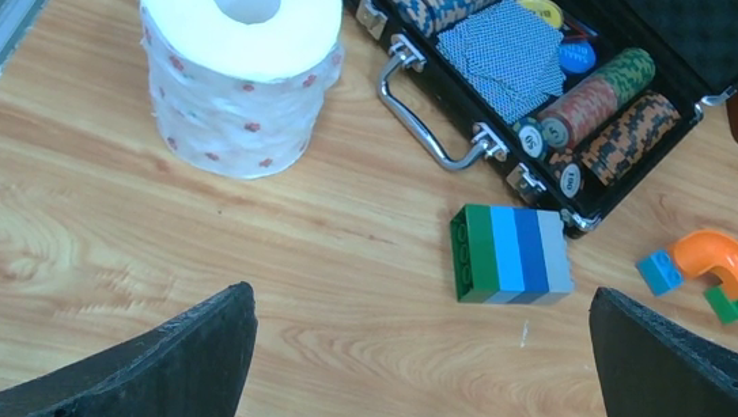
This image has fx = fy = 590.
From where the picture was taken, the spot at (x=136, y=181) is about 15.6 inches away.
From where the picture was taken, the spot at (x=419, y=48) is about 18.0 inches away.
From where the picture was taken, the spot at (x=595, y=170) is about 17.7 inches away.
From where the picture was taken, the spot at (x=83, y=160) is about 15.6 inches away.
From where the picture was taken, the spot at (x=114, y=136) is about 16.0 inches away.
From where the picture was taken, the spot at (x=383, y=288) is about 15.9 inches away.
The distance from the spot at (x=83, y=160) to the spot at (x=137, y=155) is 1.3 inches.
The spot at (x=137, y=155) lies at roughly 16.0 inches from the camera.
